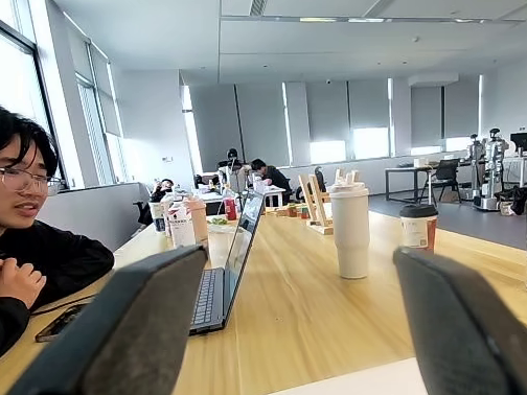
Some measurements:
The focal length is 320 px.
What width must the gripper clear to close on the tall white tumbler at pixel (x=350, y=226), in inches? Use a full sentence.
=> For the tall white tumbler at pixel (x=350, y=226), the width is 2.8 in.
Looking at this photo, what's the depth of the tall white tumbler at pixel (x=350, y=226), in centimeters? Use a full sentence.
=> Relative to the camera, the tall white tumbler at pixel (x=350, y=226) sits at a depth of 61.1 cm.
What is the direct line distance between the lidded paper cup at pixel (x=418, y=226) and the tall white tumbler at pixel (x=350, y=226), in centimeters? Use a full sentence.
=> The vector from the lidded paper cup at pixel (x=418, y=226) to the tall white tumbler at pixel (x=350, y=226) has a length of 13.8 cm.
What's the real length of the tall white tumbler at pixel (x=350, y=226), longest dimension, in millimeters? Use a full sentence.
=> Measured end to end, the tall white tumbler at pixel (x=350, y=226) is approximately 221 mm.
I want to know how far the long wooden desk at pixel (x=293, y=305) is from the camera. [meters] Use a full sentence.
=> The long wooden desk at pixel (x=293, y=305) lies at roughly 0.551 m from the camera.
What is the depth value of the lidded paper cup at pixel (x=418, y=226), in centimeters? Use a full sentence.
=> The estimated depth of the lidded paper cup at pixel (x=418, y=226) from the camera is 62.7 cm.
